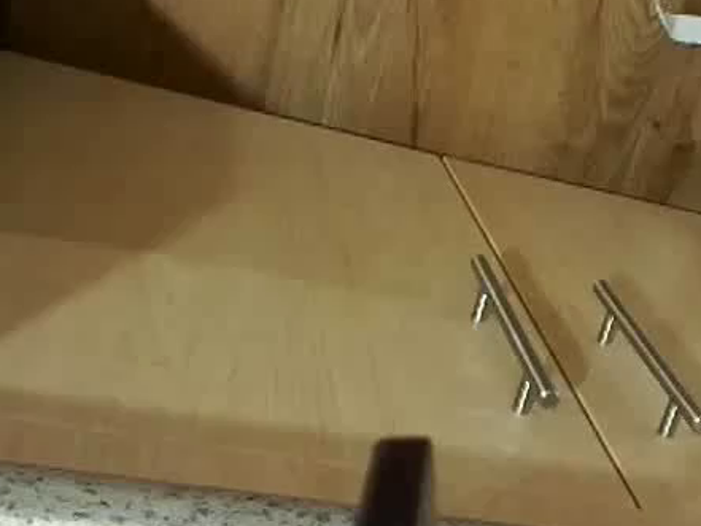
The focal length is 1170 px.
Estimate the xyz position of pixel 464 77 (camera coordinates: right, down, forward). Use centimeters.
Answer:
(11.0, -17.6, 112.3)

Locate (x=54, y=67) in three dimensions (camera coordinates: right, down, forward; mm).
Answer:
(-249, -166, 1086)

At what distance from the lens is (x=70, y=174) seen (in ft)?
2.713

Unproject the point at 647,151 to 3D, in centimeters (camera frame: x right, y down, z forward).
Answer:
(30.0, -11.4, 116.2)

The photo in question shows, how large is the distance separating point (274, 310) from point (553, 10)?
0.555 m

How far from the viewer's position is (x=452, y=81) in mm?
1123

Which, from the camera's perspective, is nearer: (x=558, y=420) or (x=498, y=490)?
(x=498, y=490)

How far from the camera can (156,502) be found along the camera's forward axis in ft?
1.432

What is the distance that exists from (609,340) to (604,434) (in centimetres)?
15.0

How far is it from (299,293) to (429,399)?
0.137 m

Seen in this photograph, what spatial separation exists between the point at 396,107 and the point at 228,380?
58.8 centimetres

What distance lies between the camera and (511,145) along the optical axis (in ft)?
3.767

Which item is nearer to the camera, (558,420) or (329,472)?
(329,472)

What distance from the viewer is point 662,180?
117.3cm

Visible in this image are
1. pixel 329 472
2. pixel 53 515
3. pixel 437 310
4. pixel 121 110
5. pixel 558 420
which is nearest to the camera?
pixel 53 515

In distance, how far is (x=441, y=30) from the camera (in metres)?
1.106

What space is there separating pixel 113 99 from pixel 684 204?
1.845ft

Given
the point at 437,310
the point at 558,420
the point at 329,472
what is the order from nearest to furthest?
the point at 329,472
the point at 558,420
the point at 437,310

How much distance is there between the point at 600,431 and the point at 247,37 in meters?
0.604

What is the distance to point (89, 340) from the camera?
595mm

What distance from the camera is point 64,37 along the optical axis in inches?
42.84

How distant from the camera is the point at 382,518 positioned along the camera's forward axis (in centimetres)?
13.2
